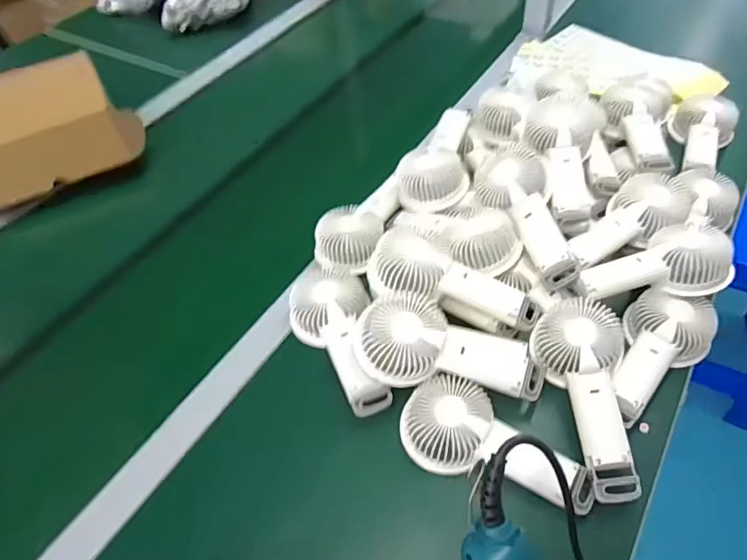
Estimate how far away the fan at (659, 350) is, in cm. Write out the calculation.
Edge pixels: (615, 393), (712, 300)
Physical span ≈ 13.8 cm
Apparent span = √((712 − 615)² + (393 − 300)²) = 134 px
Focal length ≈ 500 px
Distance from the camera = focal length × physical span ÷ apparent span = 500 × 13.8 ÷ 134 = 51.5 cm
